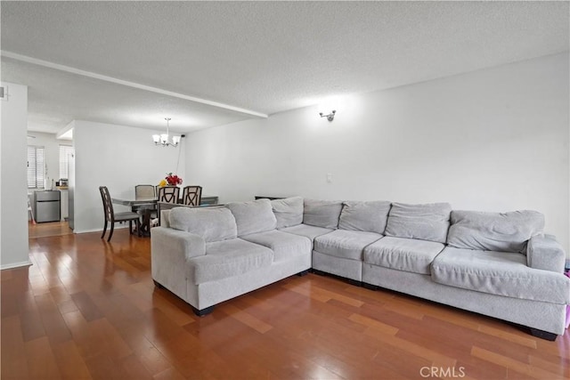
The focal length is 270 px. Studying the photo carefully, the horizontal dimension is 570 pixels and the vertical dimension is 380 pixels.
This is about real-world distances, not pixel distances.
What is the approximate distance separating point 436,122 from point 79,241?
6130 millimetres

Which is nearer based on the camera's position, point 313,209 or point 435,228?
point 435,228

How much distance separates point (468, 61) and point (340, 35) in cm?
155

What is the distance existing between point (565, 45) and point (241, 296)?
392 cm

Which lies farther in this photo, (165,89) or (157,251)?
(165,89)

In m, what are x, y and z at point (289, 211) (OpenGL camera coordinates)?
(0.06, -0.31, -3.92)

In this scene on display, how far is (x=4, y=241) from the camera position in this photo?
350 centimetres

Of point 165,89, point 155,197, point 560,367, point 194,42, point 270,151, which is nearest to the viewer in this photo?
point 560,367

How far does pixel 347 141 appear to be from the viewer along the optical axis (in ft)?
13.6

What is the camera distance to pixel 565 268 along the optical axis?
2260 millimetres

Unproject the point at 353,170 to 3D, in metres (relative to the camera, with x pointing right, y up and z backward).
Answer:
(1.04, 0.30, -4.09)

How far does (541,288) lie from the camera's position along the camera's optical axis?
1983 mm

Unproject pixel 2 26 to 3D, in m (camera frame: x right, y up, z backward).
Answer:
(-2.28, 1.32, -2.15)

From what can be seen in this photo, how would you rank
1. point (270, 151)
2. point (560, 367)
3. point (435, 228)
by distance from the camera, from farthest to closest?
point (270, 151), point (435, 228), point (560, 367)

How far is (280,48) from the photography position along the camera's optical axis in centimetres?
256

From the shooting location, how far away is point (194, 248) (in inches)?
95.3

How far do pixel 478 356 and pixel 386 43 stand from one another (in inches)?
102

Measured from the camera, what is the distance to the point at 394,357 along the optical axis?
1.77 m

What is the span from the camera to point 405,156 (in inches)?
141

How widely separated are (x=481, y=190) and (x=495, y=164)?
1.06 ft

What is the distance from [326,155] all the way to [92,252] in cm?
402

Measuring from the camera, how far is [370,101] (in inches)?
153

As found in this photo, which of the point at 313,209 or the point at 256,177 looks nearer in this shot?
the point at 313,209
